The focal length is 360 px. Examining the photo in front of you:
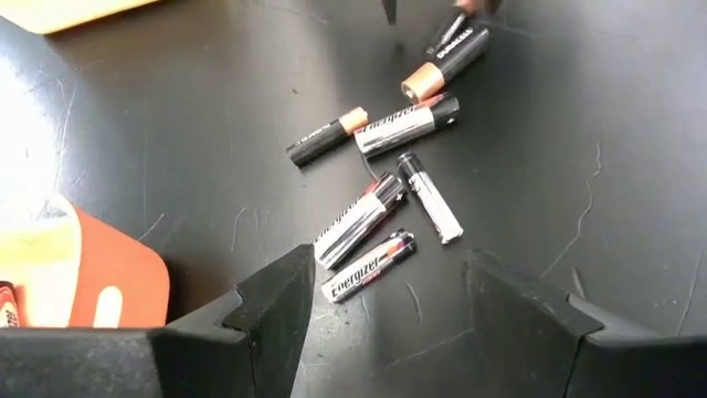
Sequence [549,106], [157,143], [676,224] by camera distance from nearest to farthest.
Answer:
1. [676,224]
2. [549,106]
3. [157,143]

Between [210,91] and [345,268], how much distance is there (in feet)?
0.477

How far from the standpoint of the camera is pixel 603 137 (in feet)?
0.514

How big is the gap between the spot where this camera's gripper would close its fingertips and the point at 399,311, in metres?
0.047

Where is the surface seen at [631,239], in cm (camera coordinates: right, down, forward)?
(10.8, 1.4, 14.0)

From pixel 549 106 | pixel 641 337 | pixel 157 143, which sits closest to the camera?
pixel 641 337

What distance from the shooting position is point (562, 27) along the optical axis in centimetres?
18.3

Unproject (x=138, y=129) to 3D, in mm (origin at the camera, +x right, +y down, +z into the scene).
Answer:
(-136, -47, 221)

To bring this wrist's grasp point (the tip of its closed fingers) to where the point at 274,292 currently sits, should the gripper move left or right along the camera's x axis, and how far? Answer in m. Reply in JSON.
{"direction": "left", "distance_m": 0.027}

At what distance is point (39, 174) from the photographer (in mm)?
226

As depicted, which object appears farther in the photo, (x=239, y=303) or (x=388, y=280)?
(x=388, y=280)

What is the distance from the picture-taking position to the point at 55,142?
234 mm

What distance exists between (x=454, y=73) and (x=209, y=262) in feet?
0.508

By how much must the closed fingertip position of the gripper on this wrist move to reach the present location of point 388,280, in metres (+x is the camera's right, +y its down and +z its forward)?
(0.003, 0.013, 0.045)

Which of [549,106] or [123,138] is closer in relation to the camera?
[549,106]

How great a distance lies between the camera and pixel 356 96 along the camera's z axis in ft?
0.638

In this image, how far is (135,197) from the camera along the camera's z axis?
20.2 cm

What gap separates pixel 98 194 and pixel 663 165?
0.286 m

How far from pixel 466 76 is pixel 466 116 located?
0.080 feet

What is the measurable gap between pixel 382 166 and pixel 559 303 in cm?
11.6

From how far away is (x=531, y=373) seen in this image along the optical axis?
0.234ft

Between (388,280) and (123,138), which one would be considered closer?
(388,280)

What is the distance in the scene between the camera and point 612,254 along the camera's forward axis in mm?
139

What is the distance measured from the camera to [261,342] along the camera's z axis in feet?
0.214

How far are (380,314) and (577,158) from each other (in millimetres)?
109

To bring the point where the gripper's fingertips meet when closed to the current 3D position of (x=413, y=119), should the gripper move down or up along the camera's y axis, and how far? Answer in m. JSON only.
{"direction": "up", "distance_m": 0.059}

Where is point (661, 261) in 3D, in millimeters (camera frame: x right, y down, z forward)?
(116, 22, 135)
